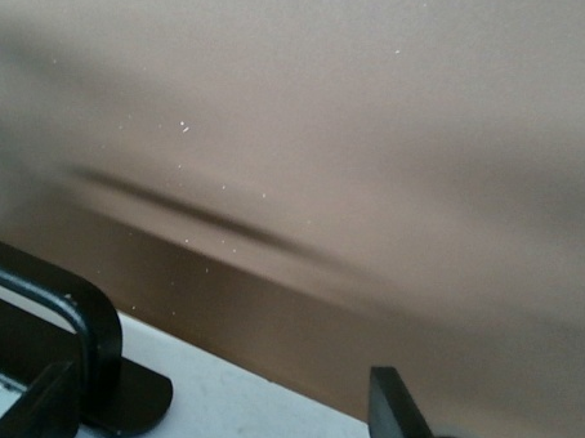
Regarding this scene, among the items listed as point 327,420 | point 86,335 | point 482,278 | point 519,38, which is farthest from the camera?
point 482,278

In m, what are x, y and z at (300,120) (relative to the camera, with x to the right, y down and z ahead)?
(0.004, -0.051, 0.258)

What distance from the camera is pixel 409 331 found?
0.28 metres

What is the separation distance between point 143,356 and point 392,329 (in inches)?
6.00

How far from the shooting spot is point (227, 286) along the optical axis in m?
0.30

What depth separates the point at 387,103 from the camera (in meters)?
0.24

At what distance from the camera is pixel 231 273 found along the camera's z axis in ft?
0.99

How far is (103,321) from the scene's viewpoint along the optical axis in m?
0.14

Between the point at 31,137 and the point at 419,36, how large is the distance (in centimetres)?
24.9

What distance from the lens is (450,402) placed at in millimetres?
284

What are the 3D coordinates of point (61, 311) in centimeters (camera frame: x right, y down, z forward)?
(-6.5, 2.6, 13.7)

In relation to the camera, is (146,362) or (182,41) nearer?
(146,362)

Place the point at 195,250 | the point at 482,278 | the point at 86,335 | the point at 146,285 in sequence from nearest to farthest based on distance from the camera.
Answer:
the point at 86,335 < the point at 482,278 < the point at 195,250 < the point at 146,285

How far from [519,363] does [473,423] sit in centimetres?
4.5

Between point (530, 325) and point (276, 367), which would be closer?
point (530, 325)

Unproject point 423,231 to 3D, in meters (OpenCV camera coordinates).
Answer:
(0.066, 0.006, 0.258)

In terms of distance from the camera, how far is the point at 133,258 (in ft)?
1.05

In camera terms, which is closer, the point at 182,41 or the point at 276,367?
the point at 182,41

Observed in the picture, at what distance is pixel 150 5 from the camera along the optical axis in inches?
10.35

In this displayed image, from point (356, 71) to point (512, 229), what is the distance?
106 mm

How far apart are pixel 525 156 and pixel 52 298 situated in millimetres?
204

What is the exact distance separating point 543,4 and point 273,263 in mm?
182

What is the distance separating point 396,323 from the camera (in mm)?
278
